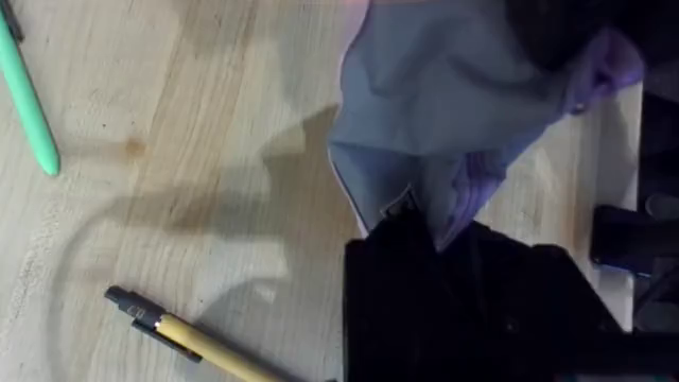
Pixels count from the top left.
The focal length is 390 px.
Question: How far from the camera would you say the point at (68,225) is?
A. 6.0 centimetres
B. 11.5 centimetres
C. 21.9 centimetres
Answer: C. 21.9 centimetres

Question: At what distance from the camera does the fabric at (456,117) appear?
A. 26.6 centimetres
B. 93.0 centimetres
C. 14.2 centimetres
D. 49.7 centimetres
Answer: C. 14.2 centimetres

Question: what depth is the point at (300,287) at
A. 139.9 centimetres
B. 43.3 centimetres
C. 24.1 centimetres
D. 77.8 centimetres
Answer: C. 24.1 centimetres

